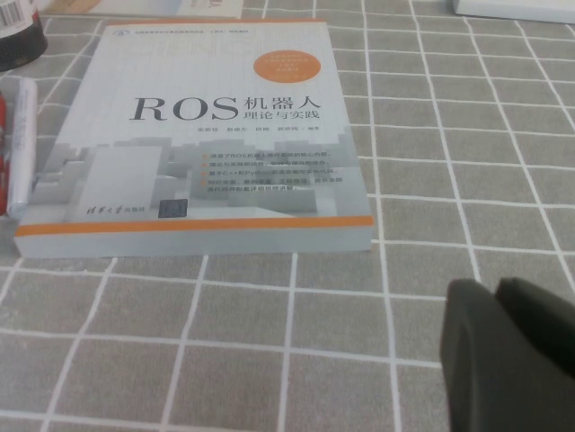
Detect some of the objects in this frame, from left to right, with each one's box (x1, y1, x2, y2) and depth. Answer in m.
white marker pen: [7, 78, 38, 220]; 0.335 m
white ROS book: [15, 20, 373, 257]; 0.345 m

